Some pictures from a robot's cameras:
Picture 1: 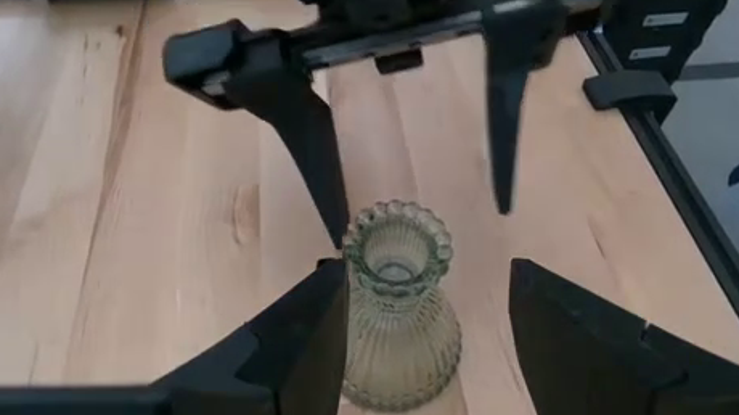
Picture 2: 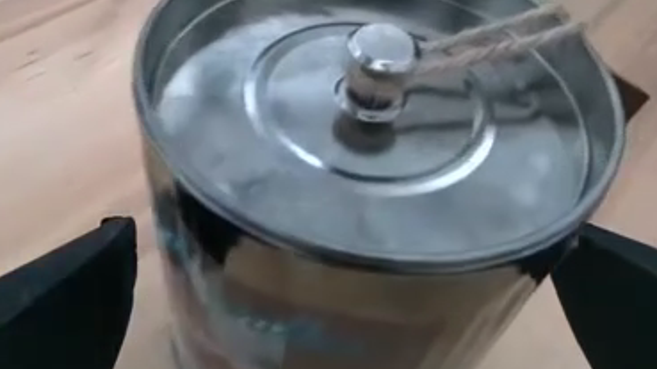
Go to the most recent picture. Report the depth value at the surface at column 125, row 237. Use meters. 0.098 meters.
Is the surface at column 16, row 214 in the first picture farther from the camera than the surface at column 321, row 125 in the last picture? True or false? True.
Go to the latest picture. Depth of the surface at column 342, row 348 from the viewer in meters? 0.089 meters.
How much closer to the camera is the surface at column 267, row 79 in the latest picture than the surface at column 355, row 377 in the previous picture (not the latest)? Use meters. 0.139 meters.
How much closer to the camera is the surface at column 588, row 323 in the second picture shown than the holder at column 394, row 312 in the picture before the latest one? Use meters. 0.105 meters.
